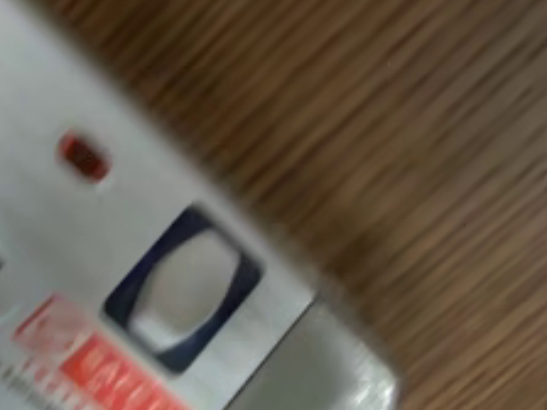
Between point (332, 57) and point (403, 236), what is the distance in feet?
0.110

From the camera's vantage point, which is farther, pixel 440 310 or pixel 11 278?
pixel 440 310

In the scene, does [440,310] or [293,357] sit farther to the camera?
[440,310]

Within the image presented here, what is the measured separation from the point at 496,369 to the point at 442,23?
0.064 m

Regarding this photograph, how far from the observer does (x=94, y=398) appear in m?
0.113

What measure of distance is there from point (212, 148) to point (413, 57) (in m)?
0.036

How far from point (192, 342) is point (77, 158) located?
0.031 metres

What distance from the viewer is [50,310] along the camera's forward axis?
108mm

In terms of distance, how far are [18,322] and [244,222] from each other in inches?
1.38

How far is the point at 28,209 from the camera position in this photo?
0.346 feet

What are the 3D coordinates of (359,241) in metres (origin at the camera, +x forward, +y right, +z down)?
(0.138, 0.015, 0.006)

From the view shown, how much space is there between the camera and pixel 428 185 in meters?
0.137

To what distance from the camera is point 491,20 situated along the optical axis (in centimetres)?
13.1

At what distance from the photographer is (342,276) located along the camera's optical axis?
0.459 feet

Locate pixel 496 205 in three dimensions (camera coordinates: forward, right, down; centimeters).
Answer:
(14.0, 3.8, 0.0)

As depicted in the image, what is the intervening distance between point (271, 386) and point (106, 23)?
2.41 inches

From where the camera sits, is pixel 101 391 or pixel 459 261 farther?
pixel 459 261

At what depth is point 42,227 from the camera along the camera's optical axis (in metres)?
0.106

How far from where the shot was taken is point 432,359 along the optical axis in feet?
0.483

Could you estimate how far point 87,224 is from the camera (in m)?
0.108

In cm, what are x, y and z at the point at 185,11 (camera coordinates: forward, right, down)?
(12.3, -1.4, -3.0)
